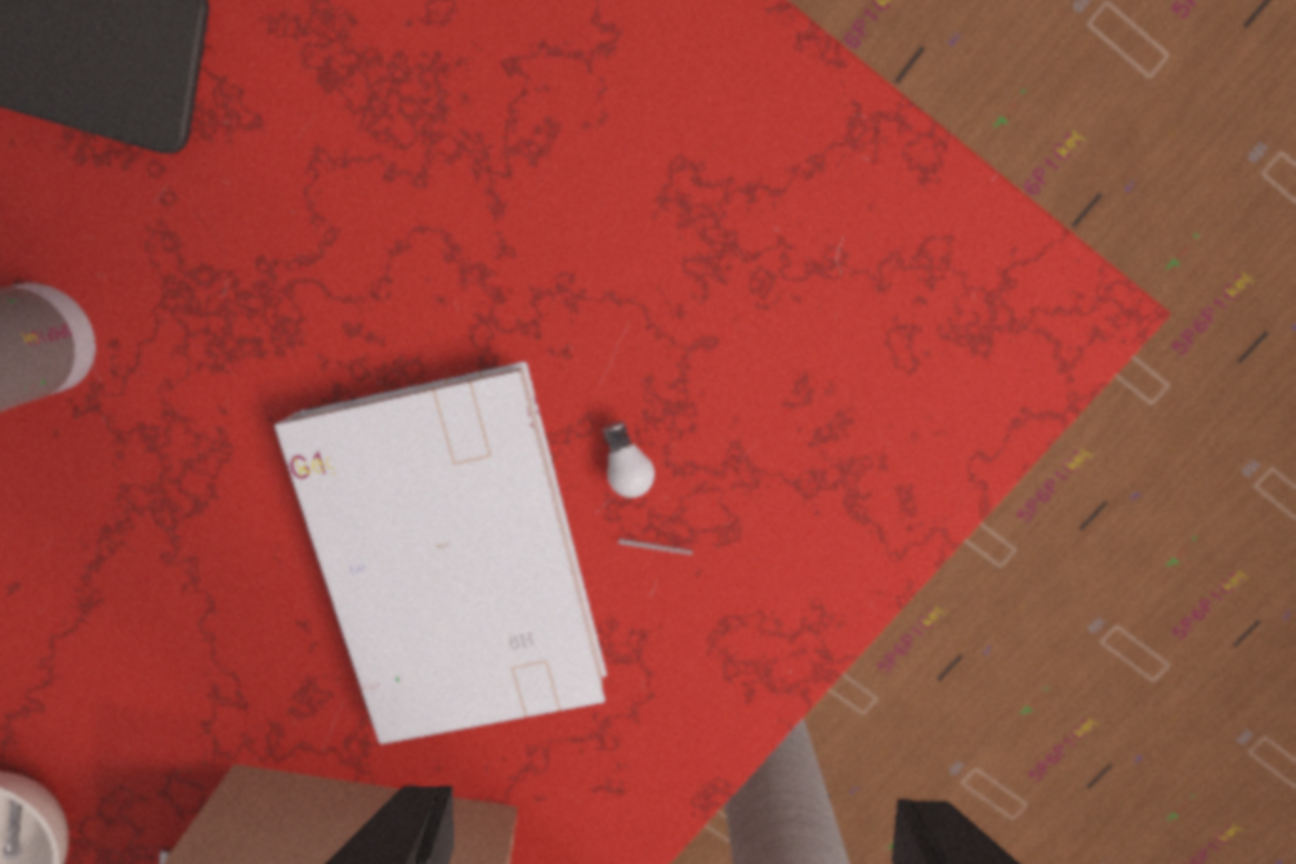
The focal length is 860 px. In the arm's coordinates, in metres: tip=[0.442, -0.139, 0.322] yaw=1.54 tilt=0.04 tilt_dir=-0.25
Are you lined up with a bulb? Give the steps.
Bulb: at (626, 462)
Where the gripper would land: (651, 429)
Gap right in the image ≈ -0.012 m
Gap up in the image ≈ -0.010 m
Image right, in the arm's axes = (cos(yaw), sin(yaw)) = (cos(1.54), sin(1.54)) = (0.031, 1.000)
Image up, in the arm's axes = (-sin(yaw), cos(yaw)) = (-1.000, 0.031)
Move = gap right * image right + gap up * image up = -0.012 * (0.031, 1.000) + (-0.010) * (-1.000, 0.031) = (0.010, -0.012) m
New position = tip + move = (0.442, -0.139) + (0.010, -0.012) = (0.452, -0.151) m
Distance to move = sqrt(0.010^2 + (-0.012)^2) = 0.016 m
Lined up (within 0.02 m)? 0.016 < 0.02, so yes
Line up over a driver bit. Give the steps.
Driver bit: at (656, 545)
Where the gripper would land: (651, 429)
Gap right in the image ≈ 0.004 m
Gap up in the image ≈ -0.059 m
Image right, in the arm's axes = (cos(yaw), sin(yaw)) = (cos(1.54), sin(1.54)) = (0.031, 1.000)
Image up, in the arm's axes = (-sin(yaw), cos(yaw)) = (-1.000, 0.031)
Move = gap right * image right + gap up * image up = 0.004 * (0.031, 1.000) + (-0.059) * (-1.000, 0.031) = (0.059, 0.002) m
New position = tip + move = (0.442, -0.139) + (0.059, 0.002) = (0.501, -0.137) m
Distance to move = sqrt(0.059^2 + 0.002^2) = 0.059 m
Lined up before moving (within 0.02 m)? 0.059 >= 0.02, so no
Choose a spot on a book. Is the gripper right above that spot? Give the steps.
Book: at (447, 553)
Where the gripper would land: (651, 429)
Gap right in the image ≈ -0.097 m
Gap up in the image ≈ -0.057 m
Image right, in the arm's axes = (cos(yaw), sin(yaw)) = (cos(1.54), sin(1.54)) = (0.031, 1.000)
Image up, in the arm's axes = (-sin(yaw), cos(yaw)) = (-1.000, 0.031)
Move = gap right * image right + gap up * image up = -0.097 * (0.031, 1.000) + (-0.057) * (-1.000, 0.031) = (0.054, -0.099) m
New position = tip + move = (0.442, -0.139) + (0.054, -0.099) = (0.496, -0.238) m
Distance to move = sqrt(0.054^2 + (-0.099)^2) = 0.113 m
Lined up (within 0.02 m)? 0.113 >= 0.02, so no
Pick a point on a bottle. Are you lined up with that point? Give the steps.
Bottle: at (2, 350)
Where the gripper would land: (651, 429)
Gap right in the image ≈ -0.274 m
Gap up in the image ≈ 0.044 m
Image right, in the arm's axes = (cos(yaw), sin(yaw)) = (cos(1.54), sin(1.54)) = (0.031, 1.000)
Image up, in the arm's axes = (-sin(yaw), cos(yaw)) = (-1.000, 0.031)
Move = gap right * image right + gap up * image up = -0.274 * (0.031, 1.000) + 0.044 * (-1.000, 0.031) = (-0.052, -0.273) m
New position = tip + move = (0.442, -0.139) + (-0.052, -0.273) = (0.390, -0.412) m
Distance to move = sqrt((-0.052)^2 + (-0.273)^2) = 0.278 m
Lined up (within 0.02 m)? 0.278 >= 0.02, so no
